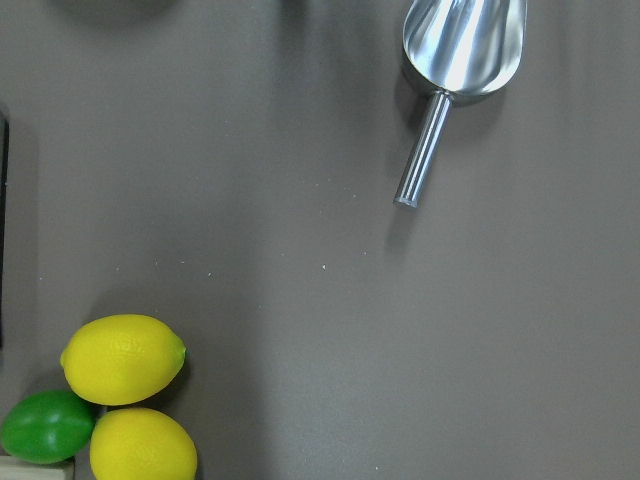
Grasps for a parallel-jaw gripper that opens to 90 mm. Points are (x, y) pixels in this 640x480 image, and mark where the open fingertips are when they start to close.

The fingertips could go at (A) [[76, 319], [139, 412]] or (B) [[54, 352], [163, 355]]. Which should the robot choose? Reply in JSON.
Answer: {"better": "A", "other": "finger_hits_object"}

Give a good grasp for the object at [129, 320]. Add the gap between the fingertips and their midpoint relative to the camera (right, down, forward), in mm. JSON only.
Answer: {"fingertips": [[123, 411], [129, 300]], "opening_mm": 86, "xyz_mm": [-151, 91, 360]}

